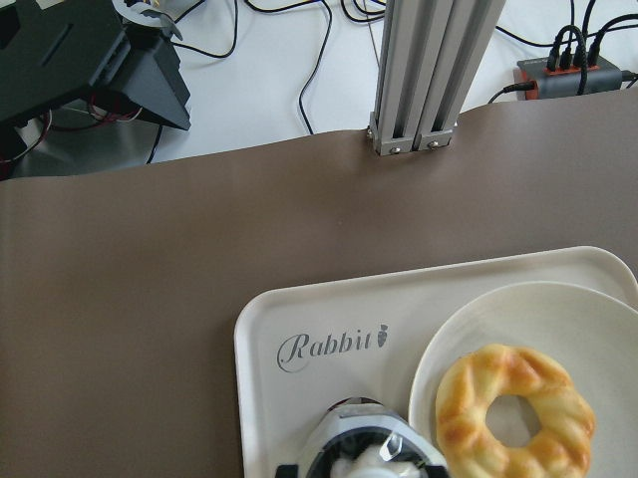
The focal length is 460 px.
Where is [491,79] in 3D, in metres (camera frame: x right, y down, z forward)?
(0.201, -0.186, 0.539)

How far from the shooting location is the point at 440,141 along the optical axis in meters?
0.391

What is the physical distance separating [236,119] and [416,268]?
11.72 inches

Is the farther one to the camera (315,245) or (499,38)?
(499,38)

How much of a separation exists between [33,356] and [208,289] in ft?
0.481

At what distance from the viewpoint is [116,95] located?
424 millimetres

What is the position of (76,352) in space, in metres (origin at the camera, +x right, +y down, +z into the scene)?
(-0.192, 0.090, 0.363)

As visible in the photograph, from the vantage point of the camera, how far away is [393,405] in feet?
1.101

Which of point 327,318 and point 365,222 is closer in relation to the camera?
point 327,318

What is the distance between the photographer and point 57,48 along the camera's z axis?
431mm

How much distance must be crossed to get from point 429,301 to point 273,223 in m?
0.141

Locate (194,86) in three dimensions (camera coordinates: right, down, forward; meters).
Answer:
(-0.153, -0.185, 0.561)

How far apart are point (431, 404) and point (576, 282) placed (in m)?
0.148

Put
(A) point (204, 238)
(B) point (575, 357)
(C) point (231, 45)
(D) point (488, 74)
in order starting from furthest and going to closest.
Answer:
(C) point (231, 45)
(D) point (488, 74)
(A) point (204, 238)
(B) point (575, 357)

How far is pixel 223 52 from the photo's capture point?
0.575 meters

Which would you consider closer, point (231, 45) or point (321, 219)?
point (321, 219)

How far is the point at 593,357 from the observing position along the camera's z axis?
1.092 ft

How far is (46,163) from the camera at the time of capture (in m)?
0.530

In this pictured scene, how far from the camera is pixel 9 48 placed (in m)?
0.435

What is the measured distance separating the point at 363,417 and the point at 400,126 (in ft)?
0.746

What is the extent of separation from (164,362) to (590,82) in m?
0.506

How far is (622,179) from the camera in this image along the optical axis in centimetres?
38.2

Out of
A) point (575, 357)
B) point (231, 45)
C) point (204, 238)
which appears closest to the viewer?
point (575, 357)
